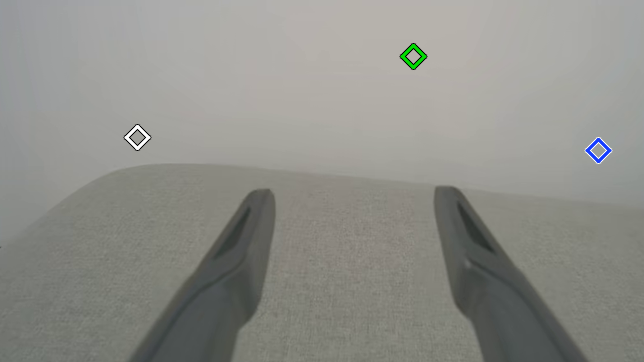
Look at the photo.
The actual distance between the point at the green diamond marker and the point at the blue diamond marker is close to 337mm.
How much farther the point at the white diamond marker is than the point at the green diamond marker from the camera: 108mm.
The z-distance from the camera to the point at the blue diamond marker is 590mm.
